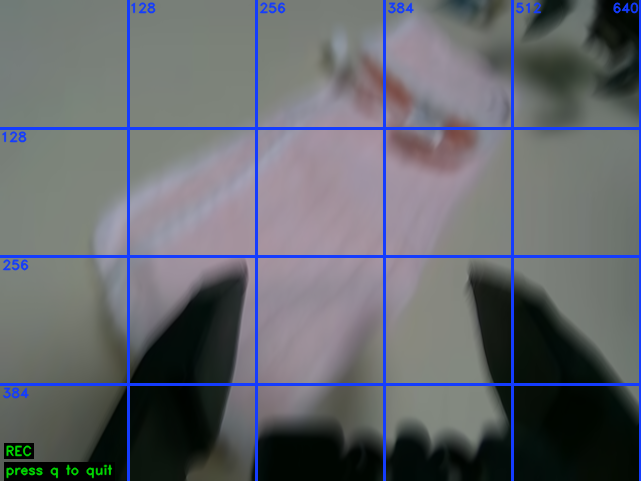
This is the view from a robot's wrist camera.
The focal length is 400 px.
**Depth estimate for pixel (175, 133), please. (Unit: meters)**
0.225

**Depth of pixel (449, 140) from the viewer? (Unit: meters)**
0.246

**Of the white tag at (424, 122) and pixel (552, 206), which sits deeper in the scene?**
pixel (552, 206)

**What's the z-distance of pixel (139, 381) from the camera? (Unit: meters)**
0.071

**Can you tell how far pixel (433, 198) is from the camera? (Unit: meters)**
0.248

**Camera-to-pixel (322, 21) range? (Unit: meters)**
0.339

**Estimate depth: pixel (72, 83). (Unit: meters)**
0.223

